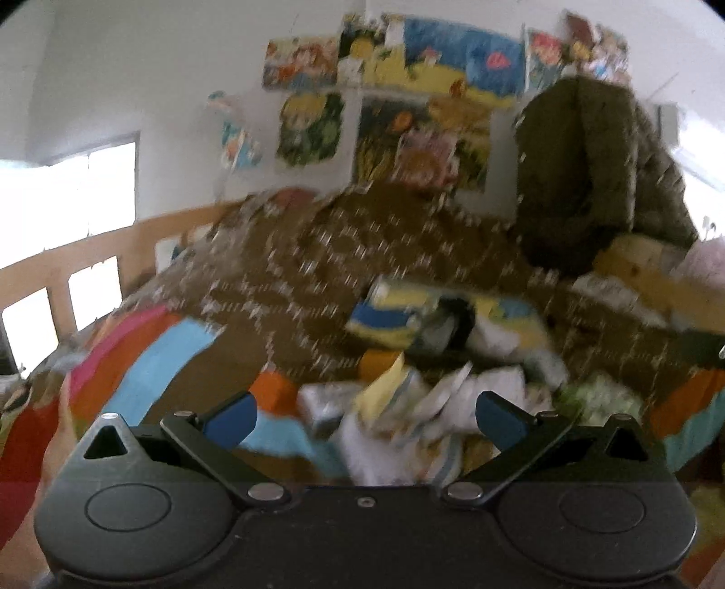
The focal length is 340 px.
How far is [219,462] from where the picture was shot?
0.068 m

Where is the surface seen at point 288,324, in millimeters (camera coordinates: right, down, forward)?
(-124, 19, 529)

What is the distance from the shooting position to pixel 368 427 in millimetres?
372

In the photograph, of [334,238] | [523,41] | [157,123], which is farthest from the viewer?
[157,123]

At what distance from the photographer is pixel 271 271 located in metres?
0.655

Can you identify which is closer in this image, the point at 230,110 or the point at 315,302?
the point at 315,302

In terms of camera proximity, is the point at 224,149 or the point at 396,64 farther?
the point at 224,149

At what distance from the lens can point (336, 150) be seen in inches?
48.82

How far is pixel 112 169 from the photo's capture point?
1.273 meters

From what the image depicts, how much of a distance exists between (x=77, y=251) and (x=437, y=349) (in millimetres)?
627

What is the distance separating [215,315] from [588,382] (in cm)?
53.4

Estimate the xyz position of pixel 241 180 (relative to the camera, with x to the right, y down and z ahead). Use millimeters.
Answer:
(-531, -560, 1298)

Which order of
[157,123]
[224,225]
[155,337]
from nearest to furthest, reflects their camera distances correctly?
[155,337]
[224,225]
[157,123]

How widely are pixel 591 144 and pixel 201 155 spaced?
4.875ft

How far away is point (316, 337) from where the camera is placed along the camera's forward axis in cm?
53.5

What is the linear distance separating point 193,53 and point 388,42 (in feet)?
2.944

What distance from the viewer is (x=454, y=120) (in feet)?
3.824

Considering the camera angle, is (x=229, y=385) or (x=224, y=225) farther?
(x=224, y=225)

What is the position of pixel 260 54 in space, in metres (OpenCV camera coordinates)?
(-0.455, -1.103, 1.085)

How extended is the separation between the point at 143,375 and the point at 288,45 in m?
1.421

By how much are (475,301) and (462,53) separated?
1.090 meters

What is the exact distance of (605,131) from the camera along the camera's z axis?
0.666 meters

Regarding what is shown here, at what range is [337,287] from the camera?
681mm
